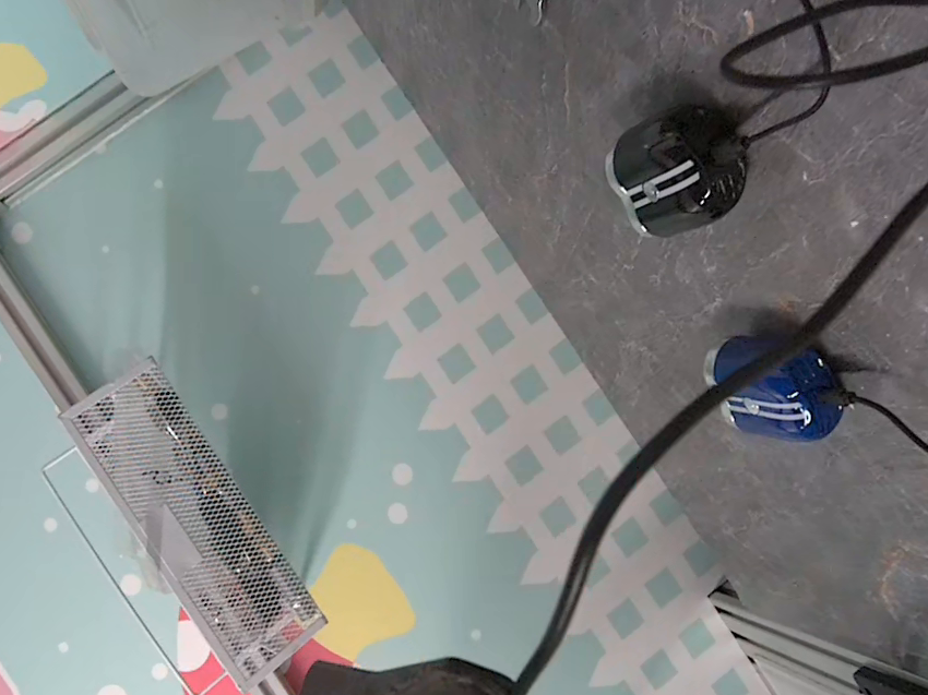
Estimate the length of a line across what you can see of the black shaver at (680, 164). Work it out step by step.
True size ≈ 5.5 cm
Endpoints: (658, 116), (708, 225)
Size in pixels = √((708 - 658)² + (225 - 116)²) = 120 px
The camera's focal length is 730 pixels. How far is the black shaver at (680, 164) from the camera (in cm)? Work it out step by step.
Distance from the camera = focal length × true size / size in pixels = 730 × 5.5 / 120 = 33.5 cm
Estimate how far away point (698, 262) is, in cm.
43.2
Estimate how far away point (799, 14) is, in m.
0.279
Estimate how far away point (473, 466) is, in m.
0.765
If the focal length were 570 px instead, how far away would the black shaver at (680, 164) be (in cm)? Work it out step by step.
Distance from the camera = focal length × true size / size in pixels = 570 × 5.5 / 120 = 26.1 cm
